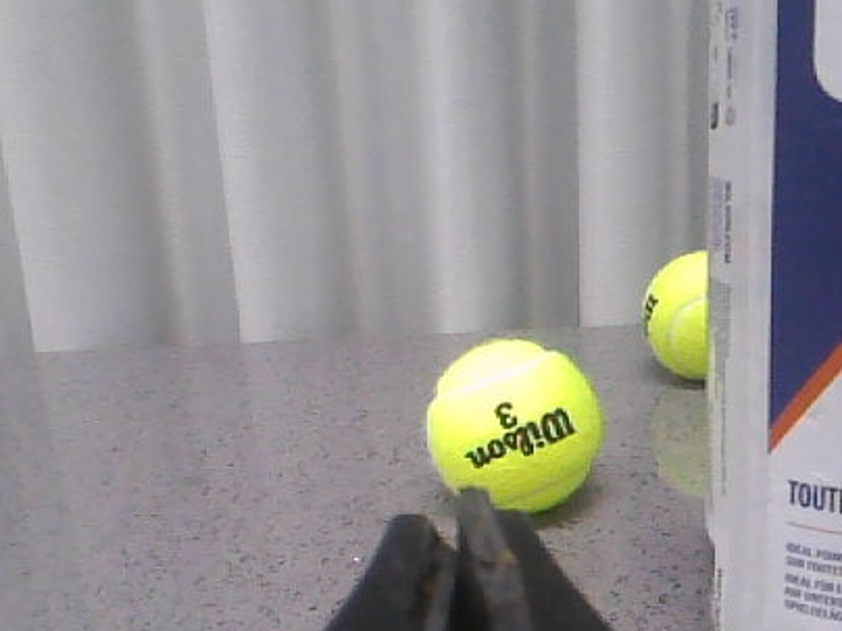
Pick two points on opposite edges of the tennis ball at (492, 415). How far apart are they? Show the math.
True size ≈ 6.5 cm
Endpoints: (435, 394), (595, 454)
Size in the image = √((595 - 435)² + (454 - 394)²) = 171 px
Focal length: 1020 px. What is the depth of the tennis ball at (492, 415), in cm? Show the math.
Distance from the camera = focal length · true size / size in the image = 1020 · 6.5 / 171 = 38.8 cm
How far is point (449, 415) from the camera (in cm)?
38.6
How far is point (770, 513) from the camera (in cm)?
25.0
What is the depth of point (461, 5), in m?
0.63
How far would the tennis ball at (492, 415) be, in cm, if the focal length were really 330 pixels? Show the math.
Distance from the camera = focal length · true size / size in the image = 330 · 6.5 / 171 = 12.5 cm
